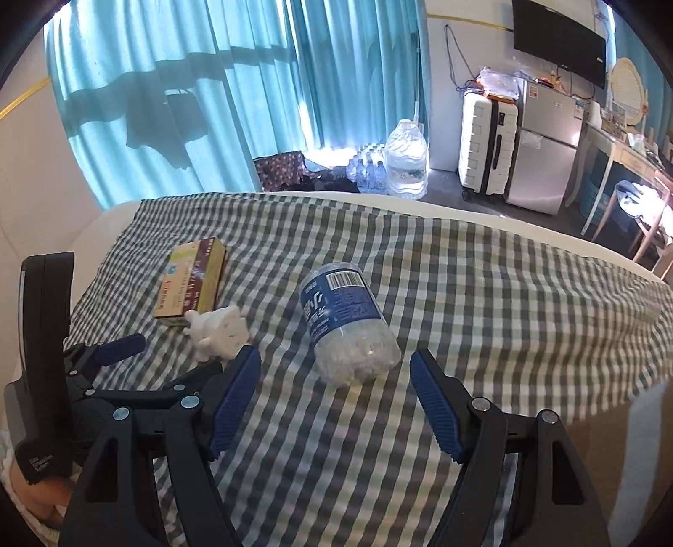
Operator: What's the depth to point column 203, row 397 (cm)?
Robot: 7.5
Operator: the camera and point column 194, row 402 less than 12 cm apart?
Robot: yep
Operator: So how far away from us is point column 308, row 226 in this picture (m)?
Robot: 0.305
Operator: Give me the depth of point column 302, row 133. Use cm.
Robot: 173.6
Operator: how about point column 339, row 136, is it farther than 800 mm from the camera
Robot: yep
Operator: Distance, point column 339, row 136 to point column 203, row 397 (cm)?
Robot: 209.6
